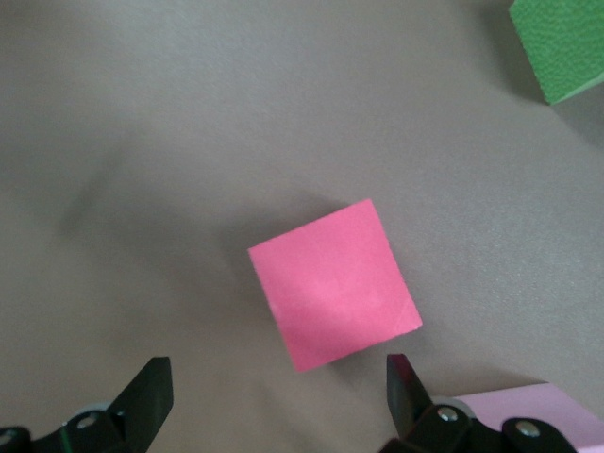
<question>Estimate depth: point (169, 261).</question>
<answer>About 0.229 m</answer>
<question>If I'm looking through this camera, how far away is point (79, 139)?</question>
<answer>About 0.238 m</answer>
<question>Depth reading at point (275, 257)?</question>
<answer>About 0.155 m</answer>
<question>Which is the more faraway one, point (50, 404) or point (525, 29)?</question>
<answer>Point (50, 404)</answer>
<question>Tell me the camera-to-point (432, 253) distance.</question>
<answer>About 0.211 m</answer>
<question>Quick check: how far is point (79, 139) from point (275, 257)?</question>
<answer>About 0.174 m</answer>
